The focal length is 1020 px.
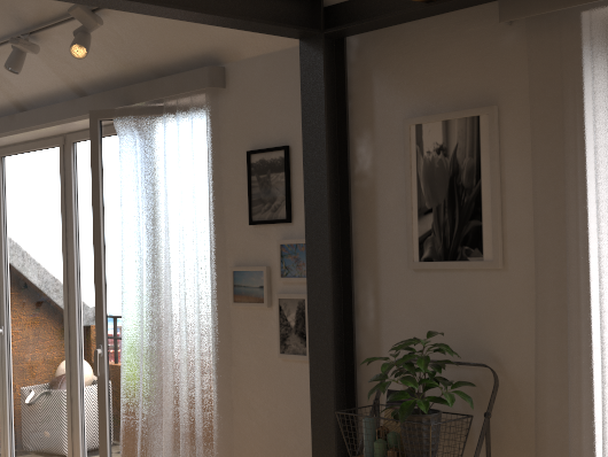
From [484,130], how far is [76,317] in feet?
10.6

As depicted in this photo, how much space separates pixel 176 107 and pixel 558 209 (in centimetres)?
215

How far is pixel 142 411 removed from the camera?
4931 mm

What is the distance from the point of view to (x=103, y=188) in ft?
16.8

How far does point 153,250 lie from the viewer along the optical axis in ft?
16.3

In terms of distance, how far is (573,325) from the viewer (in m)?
3.38

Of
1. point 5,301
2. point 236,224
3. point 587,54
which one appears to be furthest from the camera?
point 5,301

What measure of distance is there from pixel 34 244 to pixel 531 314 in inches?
151

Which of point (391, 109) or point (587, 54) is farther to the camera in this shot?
point (391, 109)

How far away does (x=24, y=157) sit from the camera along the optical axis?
257 inches

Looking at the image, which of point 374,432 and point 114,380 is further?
point 114,380

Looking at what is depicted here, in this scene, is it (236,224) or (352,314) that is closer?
(352,314)

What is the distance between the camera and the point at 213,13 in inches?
143

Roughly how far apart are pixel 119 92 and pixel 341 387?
202 centimetres

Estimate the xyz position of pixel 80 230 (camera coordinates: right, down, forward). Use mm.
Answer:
(-1346, 10, 6059)

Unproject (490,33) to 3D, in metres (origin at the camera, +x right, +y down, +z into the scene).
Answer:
(0.66, -0.69, 3.68)

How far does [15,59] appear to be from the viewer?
527 centimetres

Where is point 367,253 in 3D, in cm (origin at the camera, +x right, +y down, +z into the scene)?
(25, 10, 410)

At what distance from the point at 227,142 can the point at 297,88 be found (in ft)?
1.66

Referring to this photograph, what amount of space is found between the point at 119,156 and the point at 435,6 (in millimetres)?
2046

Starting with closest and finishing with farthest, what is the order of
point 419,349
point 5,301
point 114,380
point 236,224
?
point 419,349 → point 236,224 → point 114,380 → point 5,301

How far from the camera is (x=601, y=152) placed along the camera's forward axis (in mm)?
3320

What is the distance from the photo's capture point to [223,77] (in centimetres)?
470
